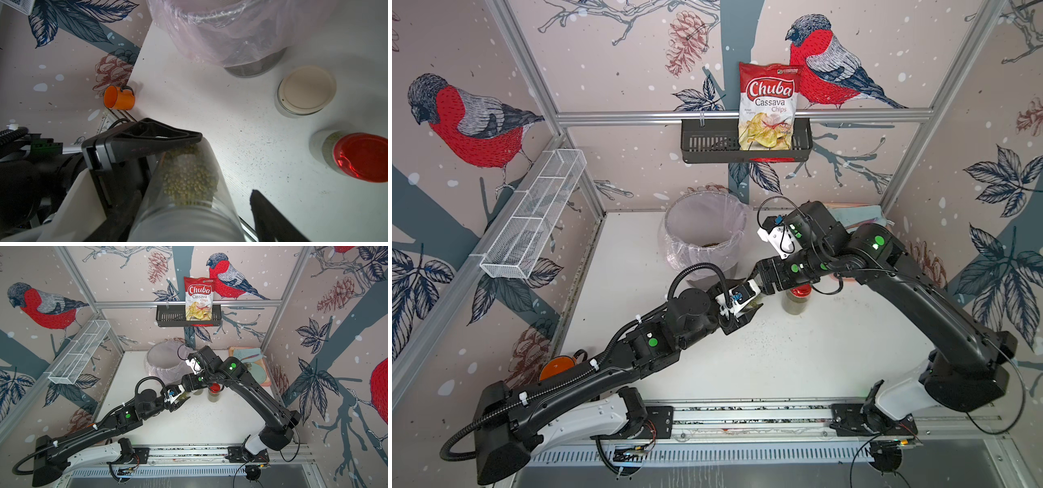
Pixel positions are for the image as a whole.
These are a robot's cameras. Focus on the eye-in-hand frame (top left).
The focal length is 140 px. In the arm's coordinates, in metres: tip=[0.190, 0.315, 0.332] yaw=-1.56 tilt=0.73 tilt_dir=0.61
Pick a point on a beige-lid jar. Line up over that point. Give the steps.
Beige-lid jar: at (307, 89)
Going straight down, the gripper lands at: (247, 152)
Error right in the picture: about 0.115 m
Error up in the picture: about 0.119 m
Picture right, in the arm's axes = (cos(yaw), sin(yaw)) = (cos(-1.56), sin(-1.56)) = (0.011, -1.000)
Picture up, in the arm's axes = (-sin(yaw), cos(yaw)) = (1.000, 0.011)
Move = error right * picture right + error up * picture up = 0.115 * (0.011, -1.000) + 0.119 * (1.000, 0.011) = (0.120, -0.114) m
Target = tip + move = (0.190, 0.315) + (0.120, -0.114) = (0.310, 0.201) m
Distance to move = sqrt(0.120^2 + (-0.114)^2) = 0.166 m
Lined up already (within 0.02 m)? 0.166 >= 0.02, so no
